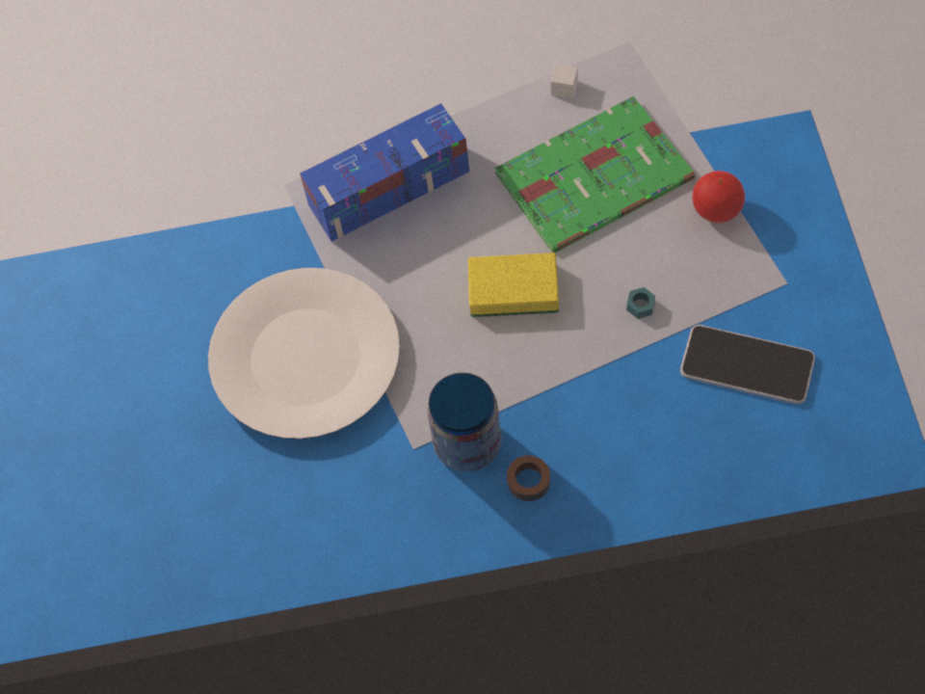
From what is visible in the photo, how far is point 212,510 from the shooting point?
1.94 m

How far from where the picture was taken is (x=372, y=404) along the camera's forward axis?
6.465 ft

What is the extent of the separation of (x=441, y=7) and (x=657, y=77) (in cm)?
48.7

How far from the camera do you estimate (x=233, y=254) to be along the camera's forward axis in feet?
6.92

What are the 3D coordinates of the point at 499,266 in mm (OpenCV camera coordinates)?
(46, -100, 2038)

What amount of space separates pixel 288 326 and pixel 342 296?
7.7cm

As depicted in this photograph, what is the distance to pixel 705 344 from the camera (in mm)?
1992

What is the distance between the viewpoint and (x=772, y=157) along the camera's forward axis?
2122 millimetres

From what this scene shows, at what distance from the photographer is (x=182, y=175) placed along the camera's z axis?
3.30 meters

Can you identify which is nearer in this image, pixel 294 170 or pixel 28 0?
pixel 294 170

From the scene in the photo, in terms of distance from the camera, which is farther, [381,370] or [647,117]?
[647,117]

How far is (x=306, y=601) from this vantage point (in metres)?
1.88

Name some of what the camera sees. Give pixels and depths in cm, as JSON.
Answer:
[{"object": "jar", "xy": [464, 421], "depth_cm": 184.9}, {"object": "plate", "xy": [303, 353], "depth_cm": 202.7}]

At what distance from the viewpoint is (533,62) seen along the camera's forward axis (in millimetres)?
3379

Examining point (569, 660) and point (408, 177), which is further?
point (408, 177)

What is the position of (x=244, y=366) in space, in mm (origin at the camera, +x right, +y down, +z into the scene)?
(-268, 24, 2021)

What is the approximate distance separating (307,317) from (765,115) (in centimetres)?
152.4

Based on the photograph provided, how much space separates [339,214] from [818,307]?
1.984 ft
